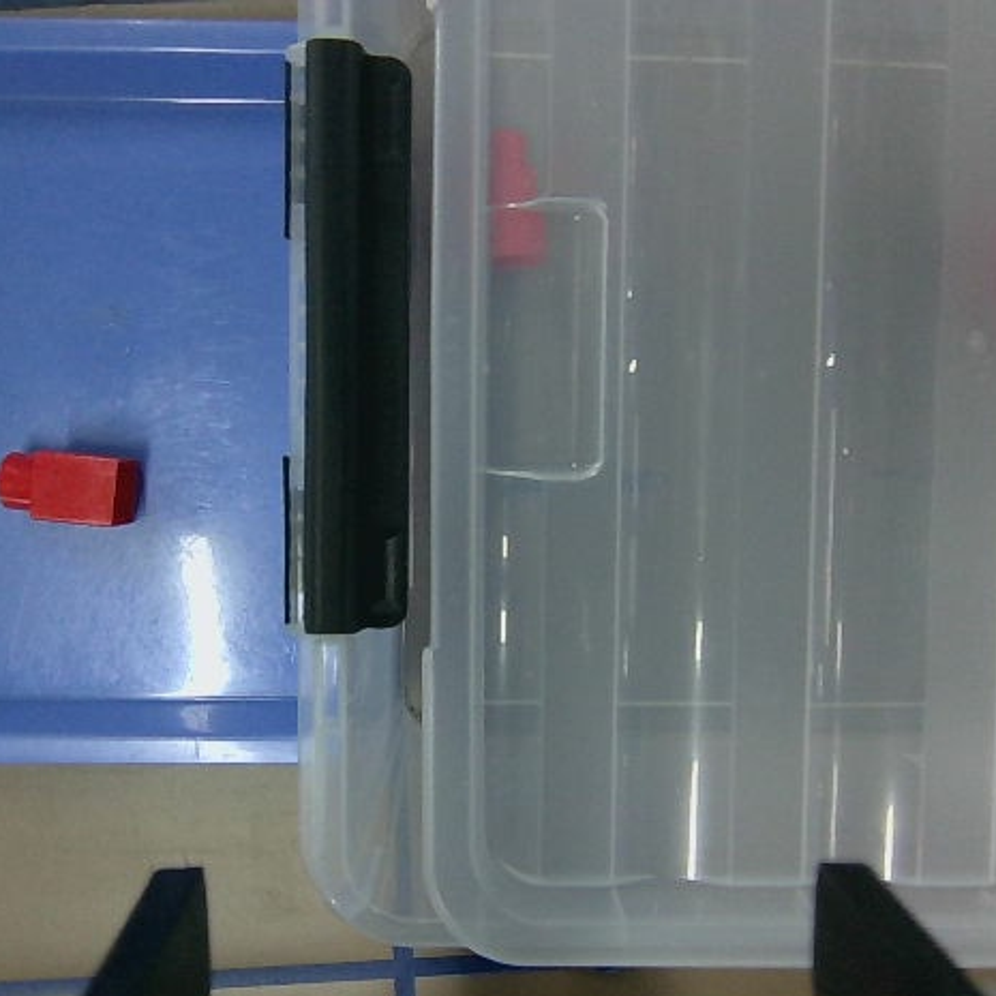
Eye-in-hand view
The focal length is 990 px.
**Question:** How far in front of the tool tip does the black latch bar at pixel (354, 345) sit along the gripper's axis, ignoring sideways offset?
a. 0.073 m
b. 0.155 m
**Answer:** b. 0.155 m

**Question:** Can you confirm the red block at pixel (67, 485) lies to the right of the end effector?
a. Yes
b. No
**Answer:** b. No

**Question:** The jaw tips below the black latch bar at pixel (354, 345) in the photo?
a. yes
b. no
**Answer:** a. yes

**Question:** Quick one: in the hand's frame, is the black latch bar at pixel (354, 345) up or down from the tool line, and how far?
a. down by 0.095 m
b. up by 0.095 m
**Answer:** b. up by 0.095 m

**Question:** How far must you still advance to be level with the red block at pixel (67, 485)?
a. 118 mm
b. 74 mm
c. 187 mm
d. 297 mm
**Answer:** d. 297 mm

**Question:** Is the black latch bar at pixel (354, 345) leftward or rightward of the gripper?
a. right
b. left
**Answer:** b. left

